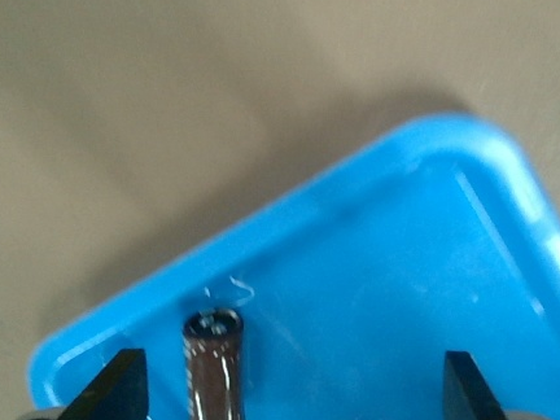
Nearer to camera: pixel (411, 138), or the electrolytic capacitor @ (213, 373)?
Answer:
pixel (411, 138)
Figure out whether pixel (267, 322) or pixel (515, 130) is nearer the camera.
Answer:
pixel (515, 130)
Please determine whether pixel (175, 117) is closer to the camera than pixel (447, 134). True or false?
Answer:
False
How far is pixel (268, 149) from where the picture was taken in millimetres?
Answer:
233
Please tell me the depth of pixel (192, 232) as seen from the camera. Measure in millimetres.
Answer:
254
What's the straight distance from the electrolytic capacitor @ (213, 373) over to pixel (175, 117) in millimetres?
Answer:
122
